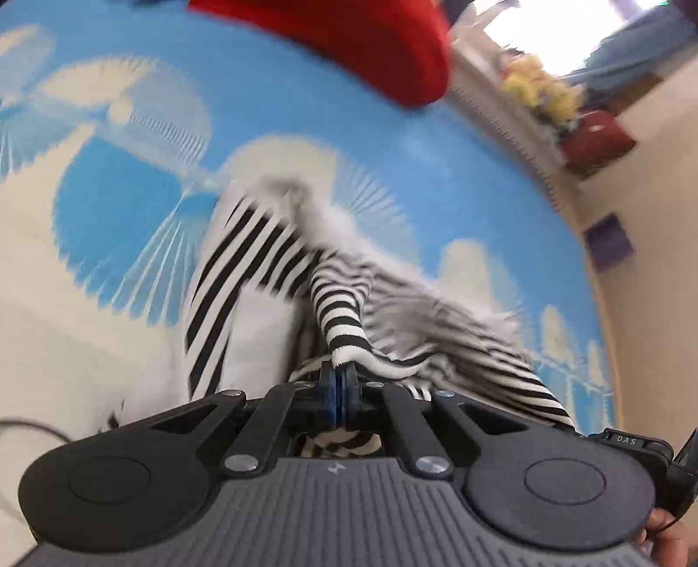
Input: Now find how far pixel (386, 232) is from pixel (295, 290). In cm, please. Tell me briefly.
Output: Between pixel (295, 290) and pixel (386, 232), the distance is 17 centimeters.
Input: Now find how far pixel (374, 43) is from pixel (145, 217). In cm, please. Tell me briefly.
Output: Between pixel (145, 217) and pixel (374, 43), the distance is 49 centimeters.
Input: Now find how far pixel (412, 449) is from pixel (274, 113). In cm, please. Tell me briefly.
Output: Between pixel (274, 113) and pixel (412, 449), the distance is 41 centimeters.
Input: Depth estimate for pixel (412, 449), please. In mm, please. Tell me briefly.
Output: Along the camera's viewing axis, pixel (412, 449) is 64 millimeters out.
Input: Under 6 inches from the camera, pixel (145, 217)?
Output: Nope
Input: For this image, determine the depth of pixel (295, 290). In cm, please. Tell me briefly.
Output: The camera sees pixel (295, 290) at a depth of 26 centimeters.
